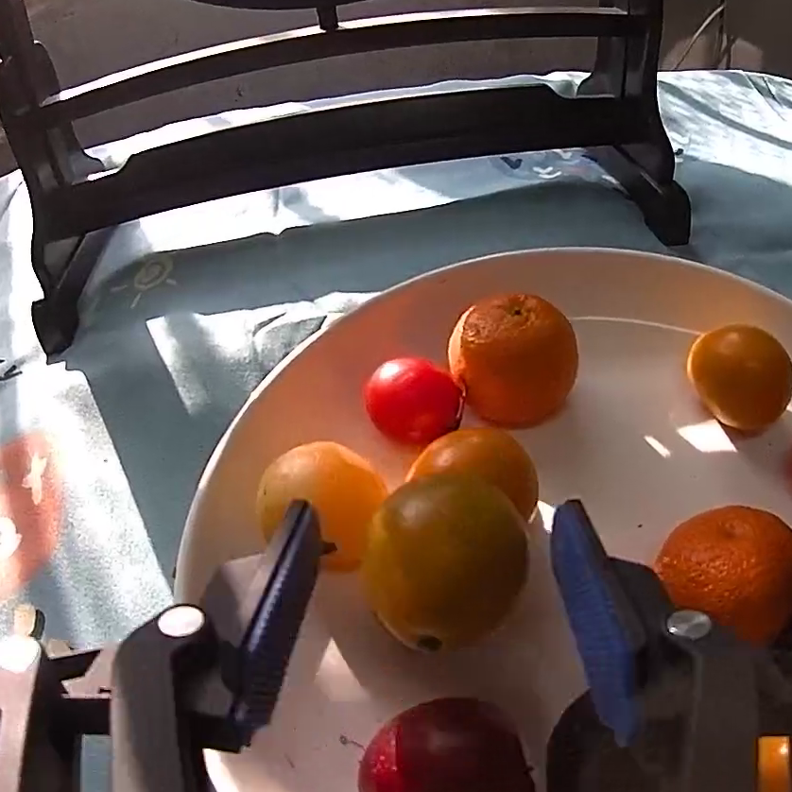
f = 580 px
- Would the orange seen at (444,559) be too wide to fit between fingers spread 8cm apart?
[A] No
[B] Yes
- A
- I need the plate seen at (631,302) at the orange seen at (444,559). Do I move it left or right in the picture?
[A] right
[B] left
- B
- Which way, up or down in the image, would the plate seen at (631,302) have to slide to end up at the orange seen at (444,559)?
[A] down
[B] up
- A
- The orange seen at (444,559) doesn't move, so does the plate seen at (631,302) have to travel farther from the camera or closer to the camera to get to it?
[A] farther
[B] closer
- B
